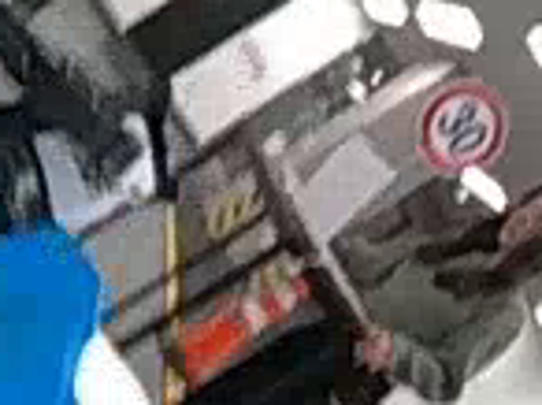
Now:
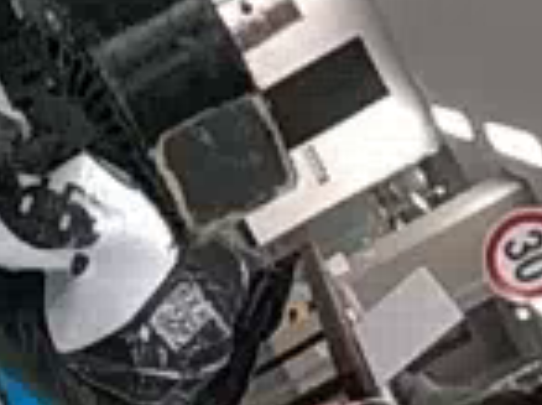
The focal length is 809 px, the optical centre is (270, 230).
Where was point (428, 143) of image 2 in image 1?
[362, 30]
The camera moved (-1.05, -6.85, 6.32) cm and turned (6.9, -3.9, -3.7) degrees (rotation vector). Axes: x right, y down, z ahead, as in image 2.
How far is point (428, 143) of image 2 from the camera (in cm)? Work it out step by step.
In image 1: (362, 30)
Lens distortion: small
Without the rotation = (362, 30) rotated by (-6.9, 3.9, 3.7) degrees = (425, 137)
Shift in y = 137 − 143 = -6 px, too small to triangulate
Depth by eye ≈ 722.8 cm
